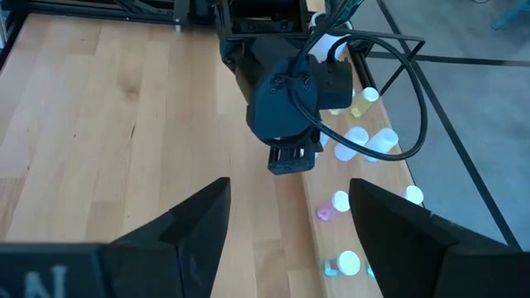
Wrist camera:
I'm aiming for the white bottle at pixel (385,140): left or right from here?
Right.

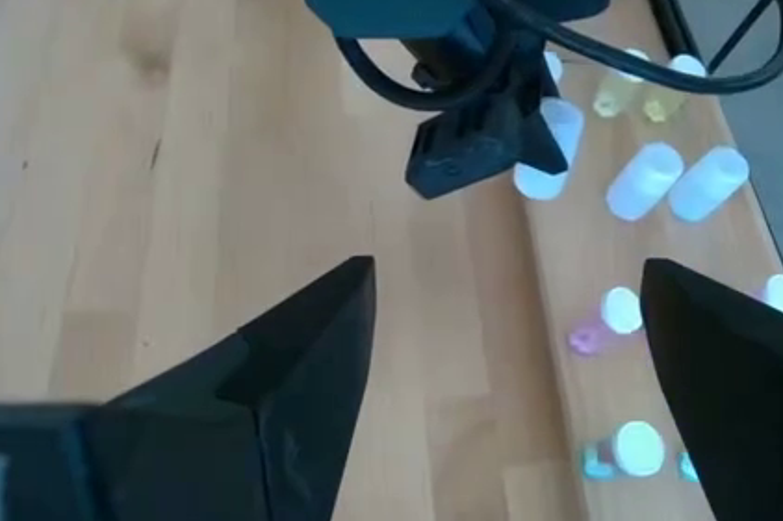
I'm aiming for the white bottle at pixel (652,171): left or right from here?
Right.

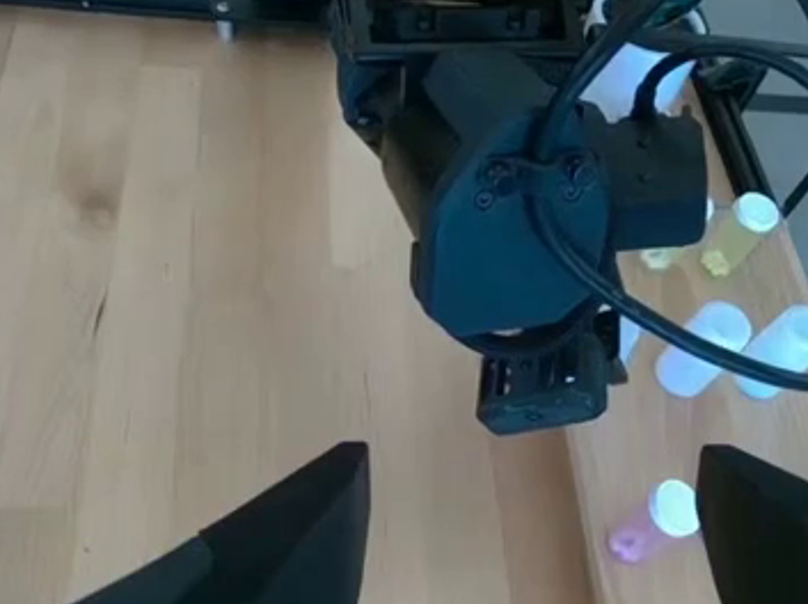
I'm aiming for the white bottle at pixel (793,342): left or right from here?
Right.

